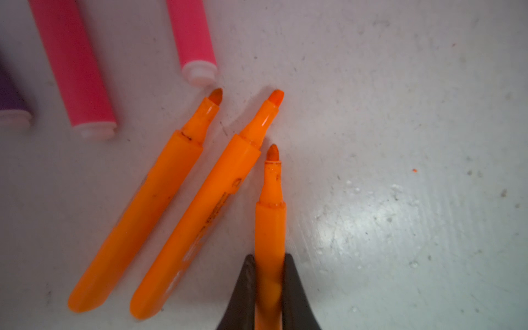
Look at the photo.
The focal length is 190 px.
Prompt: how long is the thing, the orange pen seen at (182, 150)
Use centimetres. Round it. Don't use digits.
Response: Twelve centimetres.

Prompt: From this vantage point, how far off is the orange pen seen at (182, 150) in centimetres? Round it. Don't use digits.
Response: Eight centimetres.

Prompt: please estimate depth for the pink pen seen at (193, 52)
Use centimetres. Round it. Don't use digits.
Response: Eight centimetres.

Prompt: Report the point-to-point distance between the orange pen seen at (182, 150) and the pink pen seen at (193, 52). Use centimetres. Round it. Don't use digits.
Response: Four centimetres.

